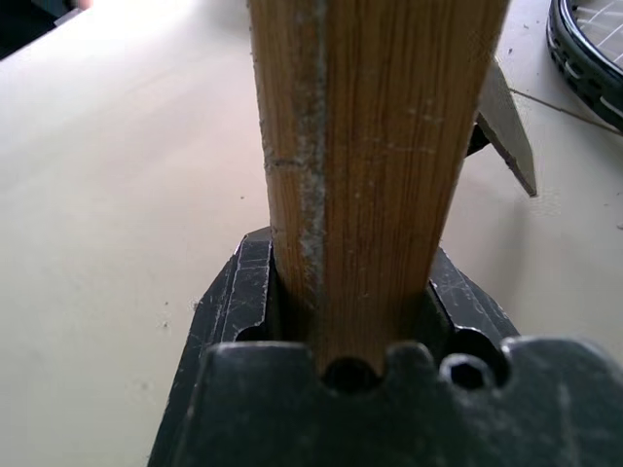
i need the depth for the spot at (296, 303)
Give it in millimetres. A rough figure will do. Digits only.

70

For my depth test, please say which of the spot at (161, 275) and the spot at (399, 249) is the farther object.

spot at (161, 275)

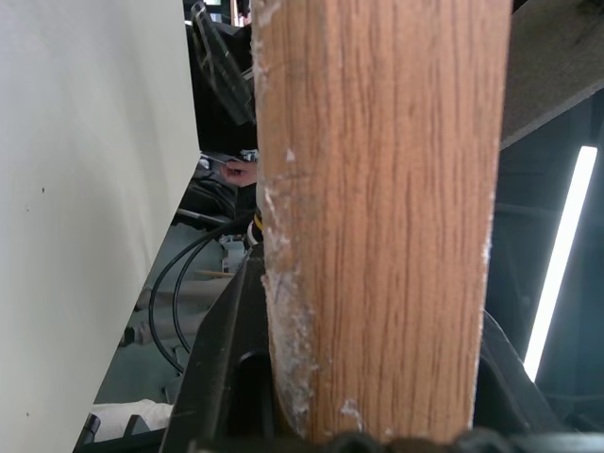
i need the depth for the spot at (213, 316)
Give it in millimetres. A rough figure will do. Digits only.

67

For my depth test, please say which of the spot at (118, 284) and the spot at (73, 136) is the farther object.

spot at (118, 284)

